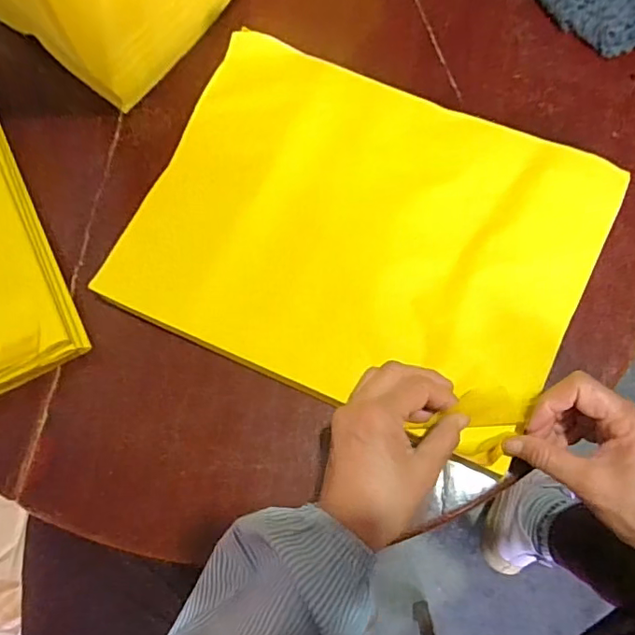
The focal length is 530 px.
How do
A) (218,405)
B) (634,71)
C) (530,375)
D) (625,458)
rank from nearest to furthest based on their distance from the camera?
(625,458) → (530,375) → (218,405) → (634,71)

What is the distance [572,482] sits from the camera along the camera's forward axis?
0.327 m

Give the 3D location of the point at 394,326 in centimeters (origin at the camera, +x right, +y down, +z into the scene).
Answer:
(6.2, 1.1, 41.6)

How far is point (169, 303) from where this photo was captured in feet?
1.457

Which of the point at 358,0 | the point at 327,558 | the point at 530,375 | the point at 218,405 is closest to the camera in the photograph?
the point at 327,558

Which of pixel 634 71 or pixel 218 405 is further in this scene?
pixel 634 71

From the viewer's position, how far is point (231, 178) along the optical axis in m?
0.476

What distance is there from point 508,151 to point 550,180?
4.2cm

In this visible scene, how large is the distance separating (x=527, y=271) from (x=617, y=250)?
0.084 meters

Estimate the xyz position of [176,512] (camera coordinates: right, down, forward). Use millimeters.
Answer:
(-110, 156, 404)

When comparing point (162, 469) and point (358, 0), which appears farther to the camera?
point (358, 0)

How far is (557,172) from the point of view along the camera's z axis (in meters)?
0.434

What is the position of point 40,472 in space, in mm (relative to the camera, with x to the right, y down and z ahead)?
(-223, 129, 432)

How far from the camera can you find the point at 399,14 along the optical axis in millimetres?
546

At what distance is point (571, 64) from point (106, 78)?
1.345 feet

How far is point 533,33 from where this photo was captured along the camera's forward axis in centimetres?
52.2

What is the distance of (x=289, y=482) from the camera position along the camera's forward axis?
406 mm

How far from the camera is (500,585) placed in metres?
0.772

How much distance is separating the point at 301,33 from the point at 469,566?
0.763m

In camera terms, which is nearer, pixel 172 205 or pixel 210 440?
pixel 210 440

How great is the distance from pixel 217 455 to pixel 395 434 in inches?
6.50

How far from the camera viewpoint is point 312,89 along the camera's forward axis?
19.48 inches

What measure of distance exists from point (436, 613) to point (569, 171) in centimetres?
71.2
